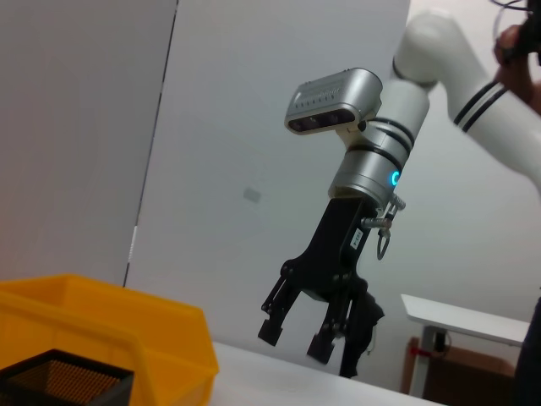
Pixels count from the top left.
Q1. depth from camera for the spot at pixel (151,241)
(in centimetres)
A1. 88.9 centimetres.

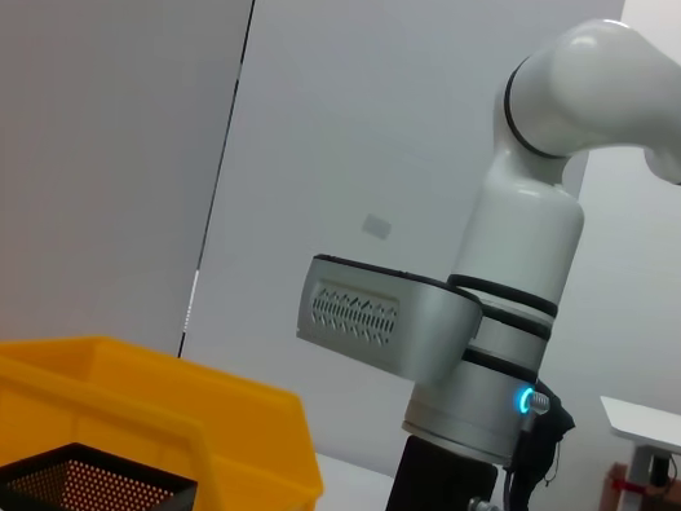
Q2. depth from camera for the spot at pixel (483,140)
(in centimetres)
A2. 82.9 centimetres.

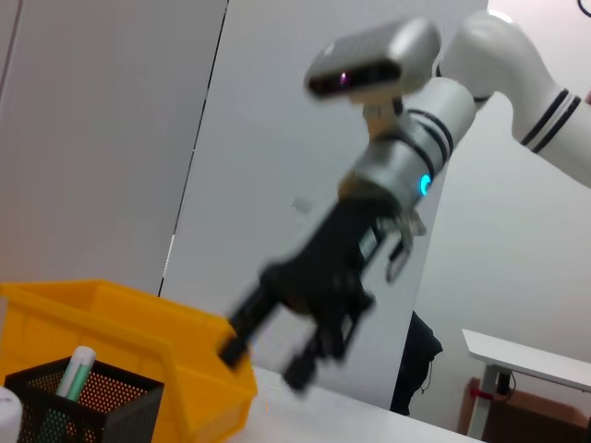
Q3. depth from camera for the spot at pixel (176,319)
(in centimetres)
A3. 58.3 centimetres.

